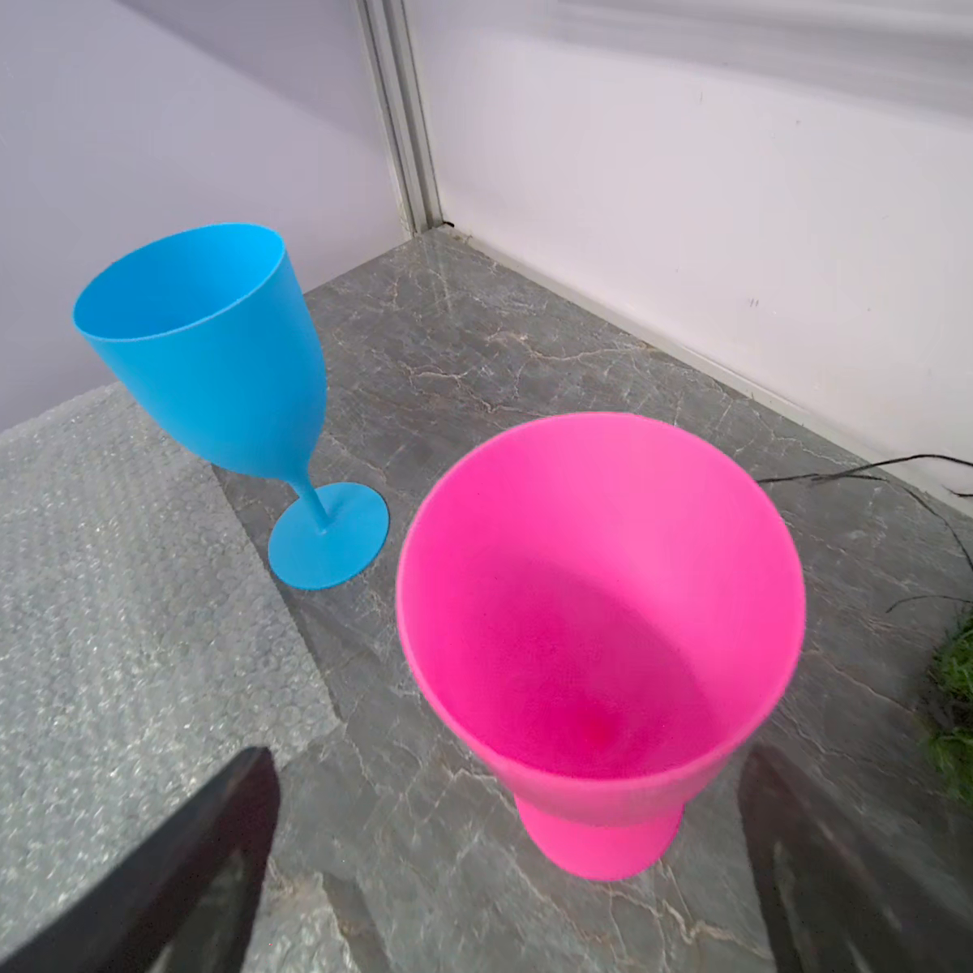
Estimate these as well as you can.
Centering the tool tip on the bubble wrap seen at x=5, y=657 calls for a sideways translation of 0.283 meters to the left.
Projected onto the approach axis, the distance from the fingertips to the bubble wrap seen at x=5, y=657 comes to 0.166 meters.
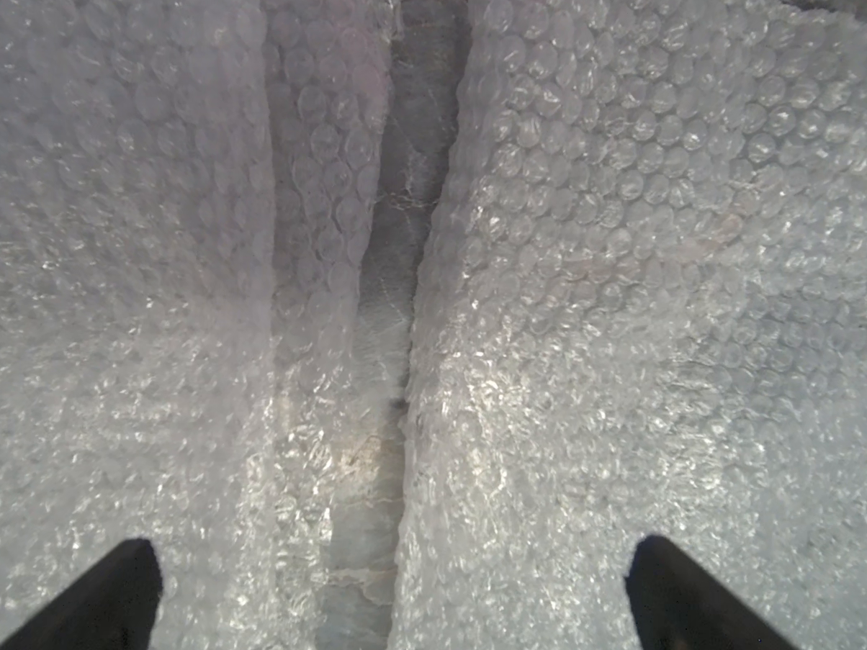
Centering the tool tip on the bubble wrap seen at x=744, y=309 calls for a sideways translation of 0.144 meters to the right.
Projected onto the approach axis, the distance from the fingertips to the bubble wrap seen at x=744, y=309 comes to 0.106 meters.
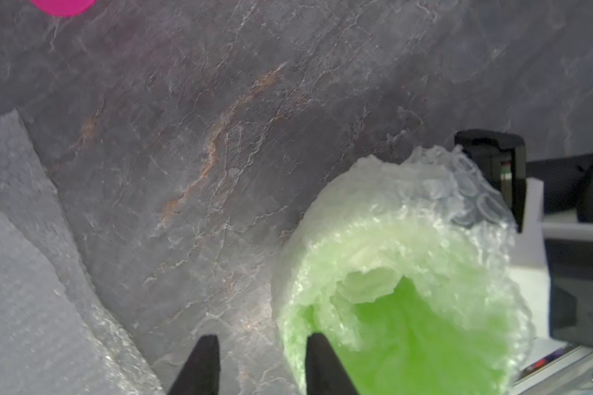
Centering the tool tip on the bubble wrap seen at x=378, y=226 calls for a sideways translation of 0.046 meters to the right.
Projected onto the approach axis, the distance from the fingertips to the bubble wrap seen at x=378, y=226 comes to 0.032 meters.
